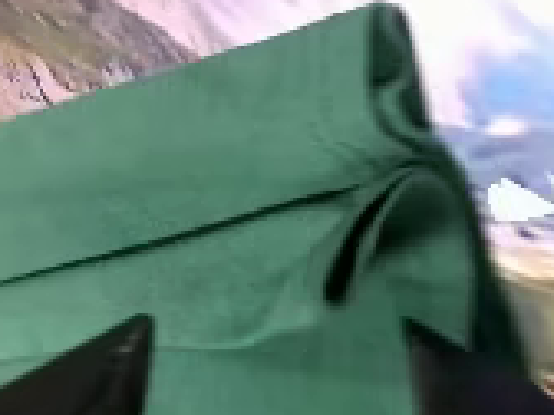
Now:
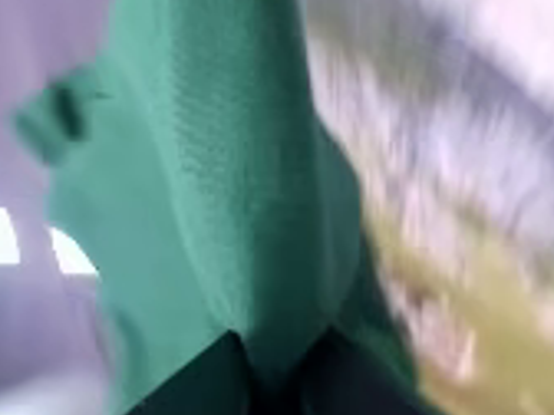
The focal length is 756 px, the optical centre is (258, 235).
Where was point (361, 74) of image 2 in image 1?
[29, 60]
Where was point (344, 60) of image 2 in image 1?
[13, 50]
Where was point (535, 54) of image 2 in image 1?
[159, 18]
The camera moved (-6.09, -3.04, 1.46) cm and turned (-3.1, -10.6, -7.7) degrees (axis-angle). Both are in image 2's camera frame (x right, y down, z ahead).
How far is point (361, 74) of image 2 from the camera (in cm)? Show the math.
Same point in image 1: (29, 60)
Lens distortion: small
Without the rotation = (29, 60) rotated by (3.1, 10.6, 7.7) degrees = (200, 4)
Parallax in x = 200 - 361 = -161 px
Pixels from centre = 200 - 258 = -58 px
Depth = (focal length × move right - pixels from centre × move ahead) / parallax = (756 × (-6.09) - (-58) × 1.46) / (-161) = (-4604.04 - (-84.68)) / (-161) = -4519.36 / (-161) = 28.1 cm
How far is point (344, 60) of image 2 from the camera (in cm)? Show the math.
Same point in image 1: (13, 50)
Lens distortion: small
Without the rotation = (13, 50) rotated by (3.1, 10.6, 7.7) degrees = (186, -7)
Parallax in x = 186 - 344 = -158 px
Pixels from centre = 186 - 258 = -72 px
Depth = (focal length × move right - pixels from centre × move ahead) / parallax = (756 × (-6.09) - (-72) × 1.46) / (-158) = (-4604.04 - (-105.12)) / (-158) = -4498.92 / (-158) = 28.5 cm
